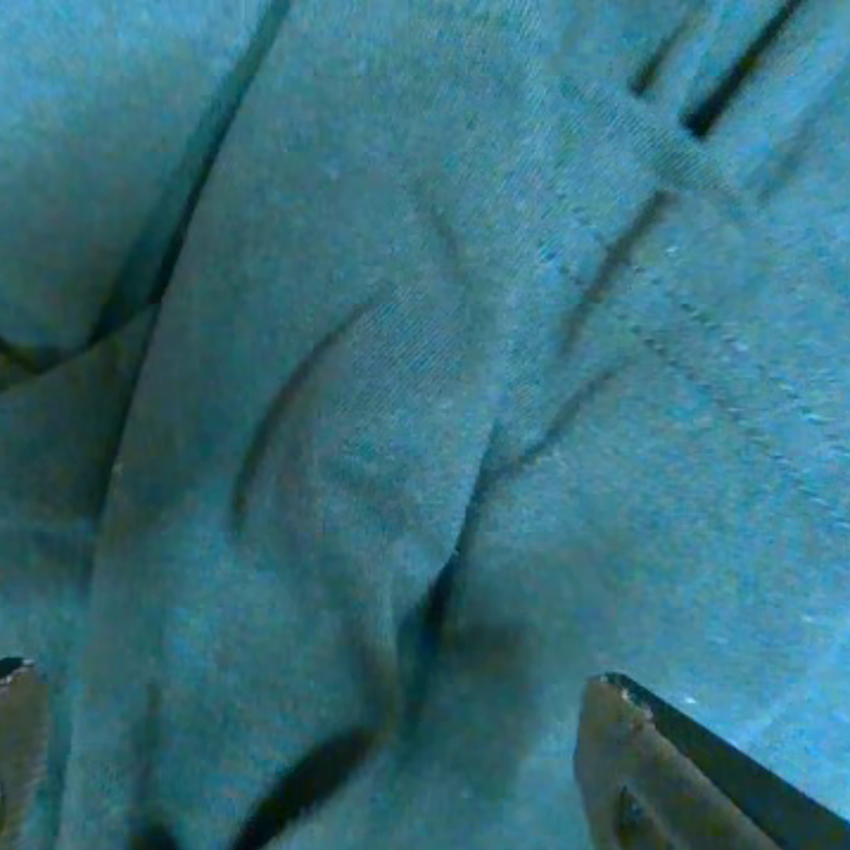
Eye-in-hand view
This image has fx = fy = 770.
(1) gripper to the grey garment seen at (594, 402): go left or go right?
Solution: right
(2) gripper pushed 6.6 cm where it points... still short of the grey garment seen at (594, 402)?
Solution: No.
